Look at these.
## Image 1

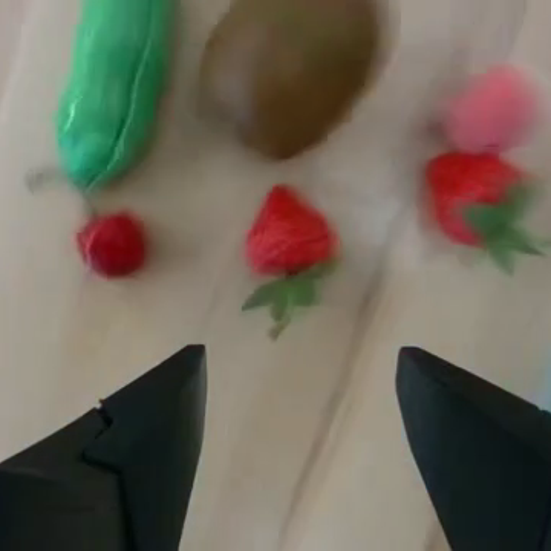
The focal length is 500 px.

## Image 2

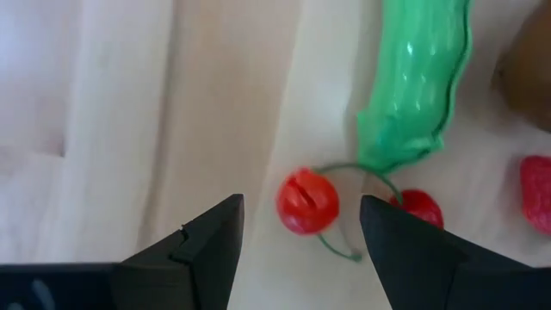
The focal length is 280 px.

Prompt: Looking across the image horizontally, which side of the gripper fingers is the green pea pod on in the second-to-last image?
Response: Left

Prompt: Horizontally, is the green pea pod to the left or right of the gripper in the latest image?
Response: Right

